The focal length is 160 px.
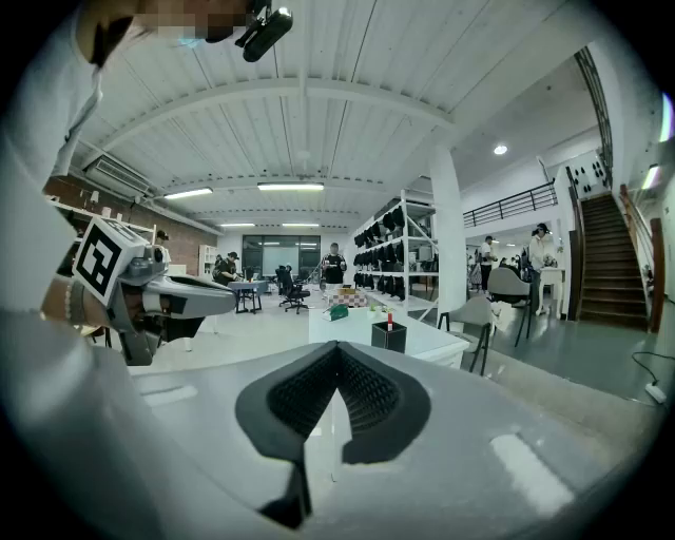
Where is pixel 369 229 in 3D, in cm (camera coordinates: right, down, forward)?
(53.8, -58.0, 263.1)

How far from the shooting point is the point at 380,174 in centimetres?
268.7

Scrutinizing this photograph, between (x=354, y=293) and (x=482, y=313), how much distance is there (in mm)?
1764

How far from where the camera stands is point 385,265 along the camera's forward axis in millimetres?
2561

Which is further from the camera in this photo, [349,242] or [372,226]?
[349,242]

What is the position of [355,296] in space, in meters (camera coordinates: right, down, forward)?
(0.293, 0.543, 2.539)

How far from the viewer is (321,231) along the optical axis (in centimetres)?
491.4

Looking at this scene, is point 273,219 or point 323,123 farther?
point 273,219

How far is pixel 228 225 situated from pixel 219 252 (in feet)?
3.258

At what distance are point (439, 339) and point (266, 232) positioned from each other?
201.78 inches

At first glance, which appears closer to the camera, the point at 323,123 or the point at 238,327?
the point at 323,123

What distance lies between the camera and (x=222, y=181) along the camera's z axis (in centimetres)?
254.7

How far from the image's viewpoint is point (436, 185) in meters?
1.670

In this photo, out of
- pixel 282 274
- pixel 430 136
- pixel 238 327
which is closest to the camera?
pixel 430 136

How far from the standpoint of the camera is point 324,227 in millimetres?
4924

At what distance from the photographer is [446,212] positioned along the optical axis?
1.561 meters

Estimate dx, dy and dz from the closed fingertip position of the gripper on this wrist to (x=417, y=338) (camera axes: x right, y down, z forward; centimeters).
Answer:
(36.7, 28.7, 53.5)

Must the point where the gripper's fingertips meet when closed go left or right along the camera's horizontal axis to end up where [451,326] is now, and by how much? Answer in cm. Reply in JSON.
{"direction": "right", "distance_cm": 129.2}

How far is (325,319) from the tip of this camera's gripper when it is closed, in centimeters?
87.4

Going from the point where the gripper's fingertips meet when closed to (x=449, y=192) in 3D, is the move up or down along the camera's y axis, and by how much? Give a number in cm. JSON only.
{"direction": "up", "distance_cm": 87.8}

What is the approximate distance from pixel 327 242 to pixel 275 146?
3.233 m

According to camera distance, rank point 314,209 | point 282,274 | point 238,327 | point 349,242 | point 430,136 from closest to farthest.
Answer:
1. point 430,136
2. point 238,327
3. point 282,274
4. point 314,209
5. point 349,242

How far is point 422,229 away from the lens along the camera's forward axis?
1.845 m

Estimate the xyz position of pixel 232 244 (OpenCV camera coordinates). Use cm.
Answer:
(-346.7, -63.7, 465.9)

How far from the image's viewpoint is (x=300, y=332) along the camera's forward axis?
2.471 metres

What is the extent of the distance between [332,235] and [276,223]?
1825 mm

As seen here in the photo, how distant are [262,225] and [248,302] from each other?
2.412m
